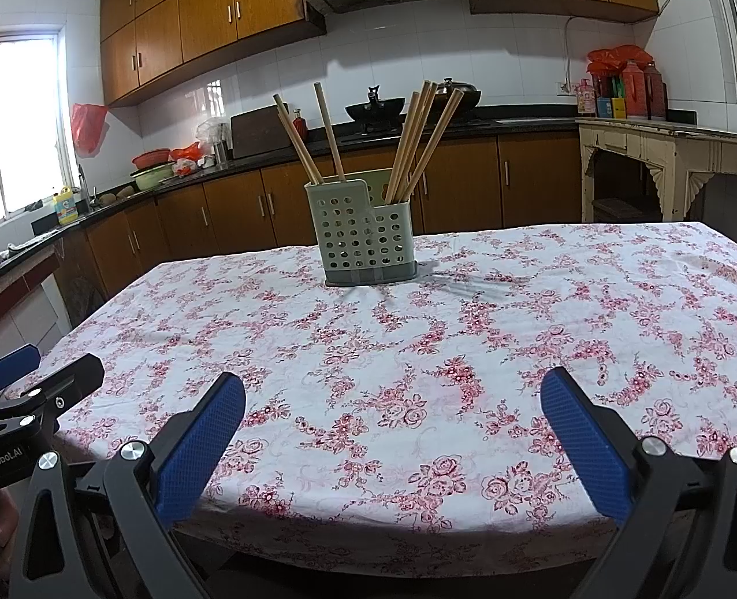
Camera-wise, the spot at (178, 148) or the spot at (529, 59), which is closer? The spot at (529, 59).
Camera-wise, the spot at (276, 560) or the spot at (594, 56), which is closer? The spot at (276, 560).
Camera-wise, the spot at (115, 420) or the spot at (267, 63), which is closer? The spot at (115, 420).
